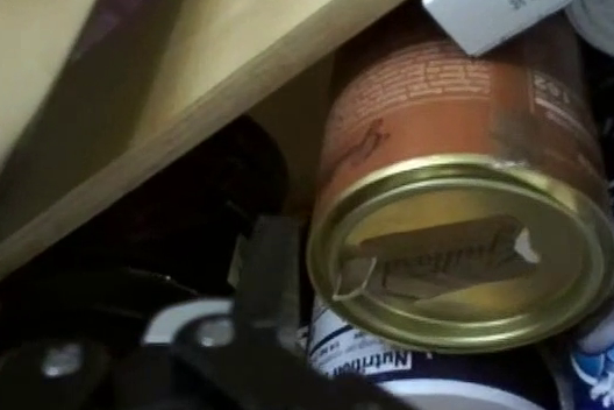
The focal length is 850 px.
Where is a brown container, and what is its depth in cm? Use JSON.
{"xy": [462, 231], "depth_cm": 20.5}
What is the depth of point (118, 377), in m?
0.111
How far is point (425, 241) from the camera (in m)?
0.208
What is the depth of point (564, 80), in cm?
22.0
